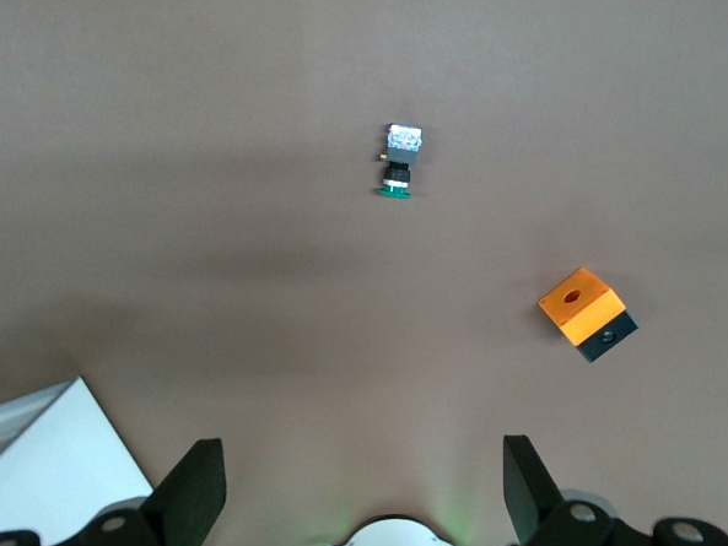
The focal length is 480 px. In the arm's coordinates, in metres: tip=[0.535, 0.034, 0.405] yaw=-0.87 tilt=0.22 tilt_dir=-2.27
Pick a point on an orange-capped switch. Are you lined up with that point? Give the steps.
Orange-capped switch: pixel (582, 306)
Going straight down, the gripper lands at: (368, 208)
Error right in the picture ≈ 0.241 m
Error up in the picture ≈ -0.105 m
Picture right, in the arm's axes = (cos(yaw), sin(yaw)) = (cos(-0.87), sin(-0.87)) = (0.645, -0.764)
Picture up, in the arm's axes = (-sin(yaw), cos(yaw)) = (0.764, 0.645)
Move = error right × picture right + error up × picture up = 0.241 × (0.645, -0.764) + (-0.105) × (0.764, 0.645) = (0.075, -0.252) m
Goal = tip + move = (0.535, 0.034) + (0.075, -0.252) = (0.610, -0.218) m
Length of the move = √(0.075² + (-0.252)²) = 0.263 m
Lined up (within 0.02 m)? 0.263 ≥ 0.02, so no
